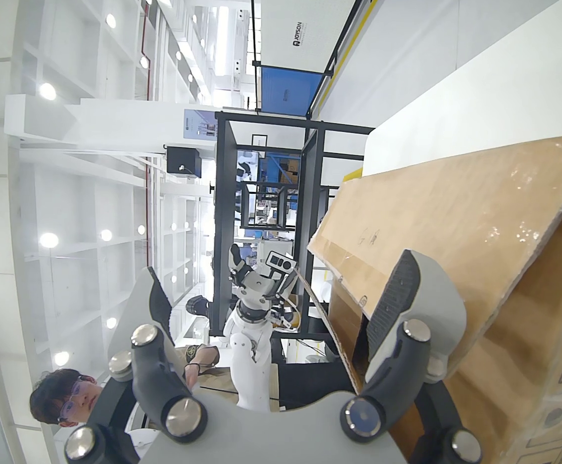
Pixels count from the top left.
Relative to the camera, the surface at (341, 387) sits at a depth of 0.7 m.
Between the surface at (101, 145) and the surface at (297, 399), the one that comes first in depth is the surface at (297, 399).
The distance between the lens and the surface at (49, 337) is 3.0 m.
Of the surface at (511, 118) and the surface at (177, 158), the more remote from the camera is the surface at (177, 158).
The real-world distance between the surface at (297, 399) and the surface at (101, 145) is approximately 4.1 m.
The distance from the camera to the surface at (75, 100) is 3.4 m.
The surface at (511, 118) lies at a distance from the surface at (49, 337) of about 4.6 m.
